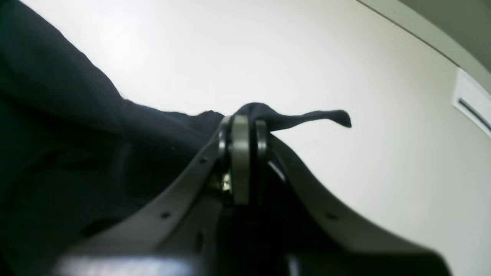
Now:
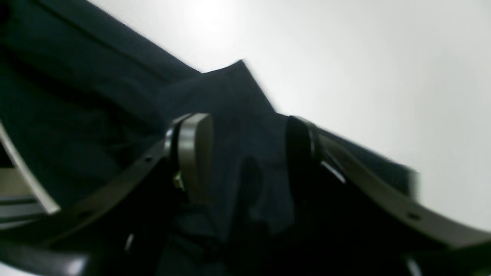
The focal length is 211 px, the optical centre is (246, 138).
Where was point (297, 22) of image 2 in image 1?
[188, 99]
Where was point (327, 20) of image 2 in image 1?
[214, 97]
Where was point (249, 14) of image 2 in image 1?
[140, 92]
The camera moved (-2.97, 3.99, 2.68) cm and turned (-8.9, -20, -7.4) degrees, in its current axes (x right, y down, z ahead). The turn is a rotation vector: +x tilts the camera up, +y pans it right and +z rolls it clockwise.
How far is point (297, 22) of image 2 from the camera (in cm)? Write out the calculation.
Match in image 1: (188, 99)
Lens distortion: small
Without the rotation = (188, 99) rotated by (8.9, 20, 7.4) degrees = (270, 63)
Parallax in y = 63 - 22 = 41 px
Pixels from centre = 63 - 138 = -75 px
Depth = (focal length * move down - pixels from centre * move ahead) / parallax = (211 * 3.99 - (-75) * 2.68) / 41 = (841.89 - (-201)) / 41 = 1042.89 / 41 = 25.4 cm
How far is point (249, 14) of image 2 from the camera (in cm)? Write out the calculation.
Match in image 1: (140, 92)
Lens distortion: small
Without the rotation = (140, 92) rotated by (8.9, 20, 7.4) degrees = (227, 54)
Parallax in y = 54 - 14 = 40 px
Pixels from centre = 54 - 138 = -84 px
Depth = (focal length * move down - pixels from centre * move ahead) / parallax = (211 * 3.99 - (-84) * 2.68) / 40 = (841.89 - (-225.12)) / 40 = 1067.01 / 40 = 26.7 cm
